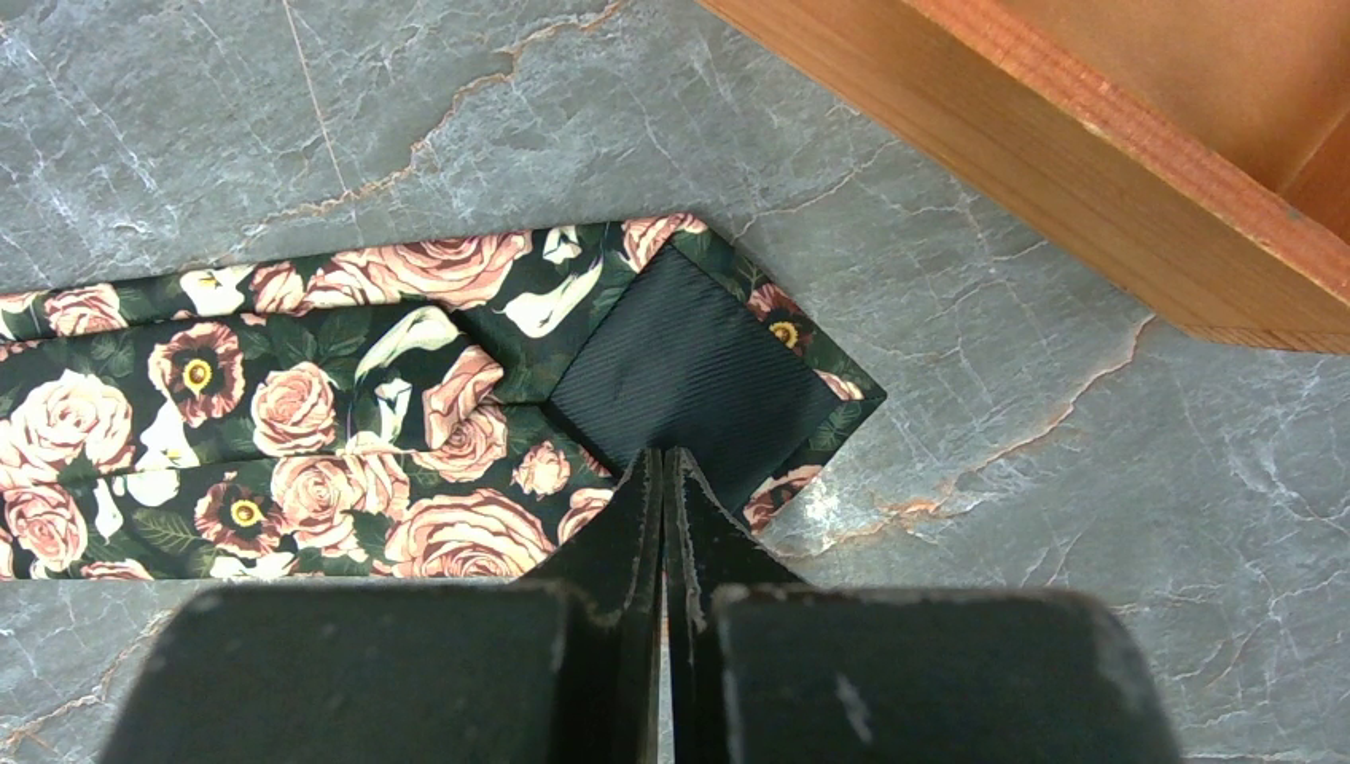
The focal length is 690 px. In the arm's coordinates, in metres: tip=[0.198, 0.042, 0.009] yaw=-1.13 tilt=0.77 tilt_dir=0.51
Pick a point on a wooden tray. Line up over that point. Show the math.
Wooden tray: at (1140, 118)
Spot straight below the gripper: (665, 456)
Gap right in the image ≈ 0.069 m
Gap up in the image ≈ 0.059 m
Image right, in the arm's axes = (cos(yaw), sin(yaw)) = (cos(-1.13), sin(-1.13)) = (0.427, -0.904)
Image up, in the arm's axes = (-sin(yaw), cos(yaw)) = (0.904, 0.427)
Move = gap right × image right + gap up × image up = 0.069 × (0.427, -0.904) + 0.059 × (0.904, 0.427) = (0.083, -0.037) m
New position = tip + move = (0.198, 0.042) + (0.083, -0.037) = (0.281, 0.005) m
Length of the move = √(0.083² + (-0.037)²) = 0.091 m
Lined up before moving (within 0.02 m)? 0.091 ≥ 0.02, so no
